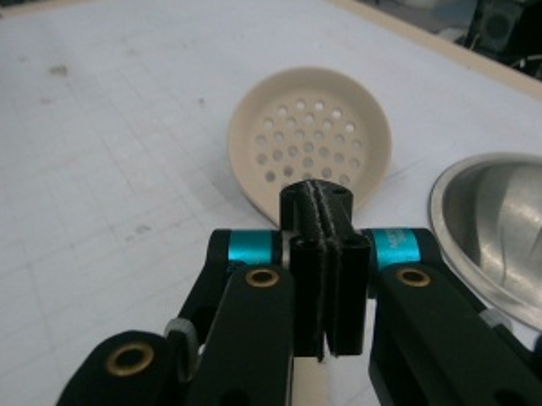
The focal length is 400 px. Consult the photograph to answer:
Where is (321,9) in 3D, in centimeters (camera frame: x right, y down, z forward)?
(6.3, -24.0, 48.7)

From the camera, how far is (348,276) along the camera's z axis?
73 millimetres

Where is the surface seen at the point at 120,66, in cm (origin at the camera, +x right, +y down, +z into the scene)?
(-14.8, -13.5, 38.6)

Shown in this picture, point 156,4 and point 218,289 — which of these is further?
point 156,4

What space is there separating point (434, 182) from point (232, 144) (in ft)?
0.454

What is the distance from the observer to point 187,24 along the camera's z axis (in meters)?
0.458

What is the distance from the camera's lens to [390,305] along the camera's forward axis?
0.064 metres

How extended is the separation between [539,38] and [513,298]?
5.293ft

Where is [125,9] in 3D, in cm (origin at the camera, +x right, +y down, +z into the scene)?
(-18.3, -24.4, 49.3)

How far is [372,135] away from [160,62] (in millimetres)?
246

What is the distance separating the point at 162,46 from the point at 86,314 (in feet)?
1.026

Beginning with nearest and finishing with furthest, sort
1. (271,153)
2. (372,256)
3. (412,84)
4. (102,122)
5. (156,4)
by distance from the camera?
(372,256) → (271,153) → (102,122) → (412,84) → (156,4)

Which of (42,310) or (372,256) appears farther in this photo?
(42,310)

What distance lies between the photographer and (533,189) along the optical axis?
9.94 inches

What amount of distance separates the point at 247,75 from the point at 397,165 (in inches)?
6.79

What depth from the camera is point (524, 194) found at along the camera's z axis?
0.249m

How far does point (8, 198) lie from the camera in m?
0.259

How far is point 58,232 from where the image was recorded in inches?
9.38

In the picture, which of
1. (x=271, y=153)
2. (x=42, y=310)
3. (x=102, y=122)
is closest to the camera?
(x=42, y=310)

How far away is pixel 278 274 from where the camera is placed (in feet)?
0.224

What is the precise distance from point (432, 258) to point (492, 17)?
1.605 meters

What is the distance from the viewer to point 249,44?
1.374 feet

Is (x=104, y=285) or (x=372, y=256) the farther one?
(x=104, y=285)
